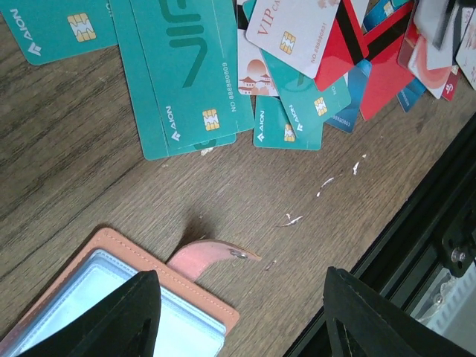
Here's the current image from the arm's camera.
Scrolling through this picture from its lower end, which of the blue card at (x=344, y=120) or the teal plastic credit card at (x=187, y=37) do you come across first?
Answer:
the blue card
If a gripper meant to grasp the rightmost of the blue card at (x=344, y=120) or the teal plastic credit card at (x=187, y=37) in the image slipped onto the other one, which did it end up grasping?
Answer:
the teal plastic credit card
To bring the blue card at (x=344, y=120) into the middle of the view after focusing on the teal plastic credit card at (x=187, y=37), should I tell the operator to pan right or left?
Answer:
right
